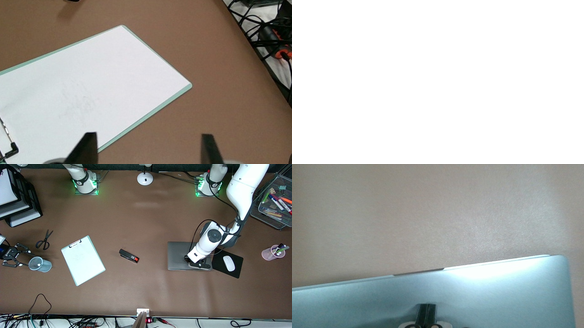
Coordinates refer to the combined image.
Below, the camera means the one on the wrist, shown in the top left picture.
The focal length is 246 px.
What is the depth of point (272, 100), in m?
0.459
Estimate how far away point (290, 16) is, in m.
0.565
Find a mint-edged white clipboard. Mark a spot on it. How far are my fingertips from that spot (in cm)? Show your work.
Where the fingertips would meet: pixel (150, 144), depth ~ 16.4 cm
Mint-edged white clipboard: pixel (77, 93), depth ~ 40.4 cm
Ahead = object depth - fingertip depth = 40.4 - 16.4 = 24.0 cm
Right of the fingertips ~ -13.7 cm
Down from the fingertips ~ 0.3 cm
Straight-line distance = sqrt(ahead**2 + right**2 + down**2) = sqrt(24.0**2 + (-13.7)**2 + 0.3**2) = 27.6 cm
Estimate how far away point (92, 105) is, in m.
0.391
